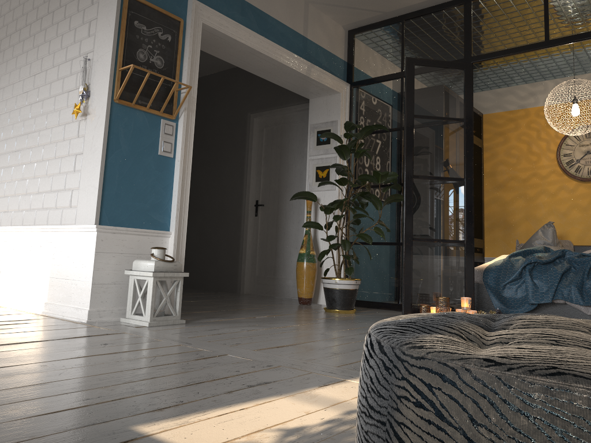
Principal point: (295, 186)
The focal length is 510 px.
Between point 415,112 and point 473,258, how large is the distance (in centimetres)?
139

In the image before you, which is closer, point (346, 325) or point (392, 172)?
point (346, 325)

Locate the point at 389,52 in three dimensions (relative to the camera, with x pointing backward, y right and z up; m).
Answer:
(-5.33, 0.98, 1.40)

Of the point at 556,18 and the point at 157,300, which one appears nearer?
the point at 157,300

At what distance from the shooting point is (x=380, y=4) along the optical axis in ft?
16.7

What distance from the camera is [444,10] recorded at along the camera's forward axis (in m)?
5.01

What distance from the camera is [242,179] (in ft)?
21.5

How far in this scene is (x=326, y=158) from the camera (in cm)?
543

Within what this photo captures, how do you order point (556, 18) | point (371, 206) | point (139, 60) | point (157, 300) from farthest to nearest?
point (371, 206), point (556, 18), point (139, 60), point (157, 300)

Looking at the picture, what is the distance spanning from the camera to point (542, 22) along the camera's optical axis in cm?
441

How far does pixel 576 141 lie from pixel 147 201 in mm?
5511

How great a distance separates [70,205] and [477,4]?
3.95m

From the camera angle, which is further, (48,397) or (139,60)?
(139,60)

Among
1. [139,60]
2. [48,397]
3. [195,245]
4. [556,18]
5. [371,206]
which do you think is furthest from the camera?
[195,245]

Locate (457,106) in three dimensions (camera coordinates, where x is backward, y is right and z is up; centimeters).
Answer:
(-467, 149, 73)

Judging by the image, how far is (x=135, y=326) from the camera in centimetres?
304

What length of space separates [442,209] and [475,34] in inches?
66.2

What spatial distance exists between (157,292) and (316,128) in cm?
295

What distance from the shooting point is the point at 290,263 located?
6.03m

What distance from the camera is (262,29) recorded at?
4.55 m

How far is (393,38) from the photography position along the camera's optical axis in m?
5.32

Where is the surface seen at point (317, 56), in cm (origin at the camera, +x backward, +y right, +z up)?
(-519, 22, 132)

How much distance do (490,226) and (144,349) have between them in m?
5.81
